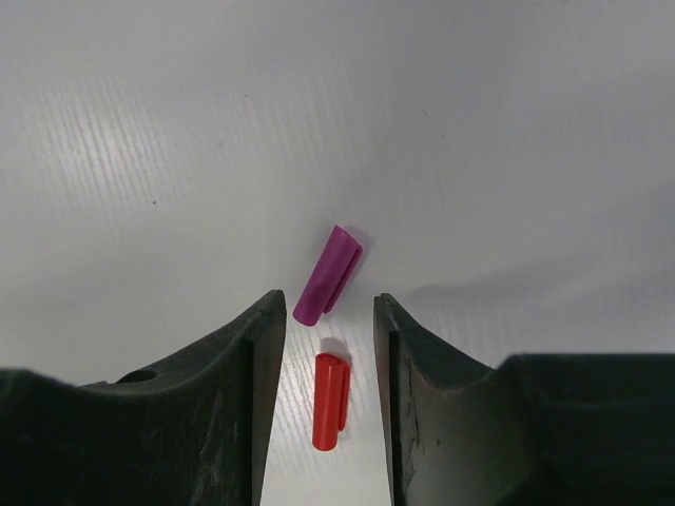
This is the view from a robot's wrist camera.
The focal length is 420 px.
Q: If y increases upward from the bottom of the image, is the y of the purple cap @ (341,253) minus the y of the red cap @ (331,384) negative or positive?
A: positive
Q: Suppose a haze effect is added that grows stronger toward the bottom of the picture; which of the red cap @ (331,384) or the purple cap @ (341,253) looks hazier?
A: the red cap
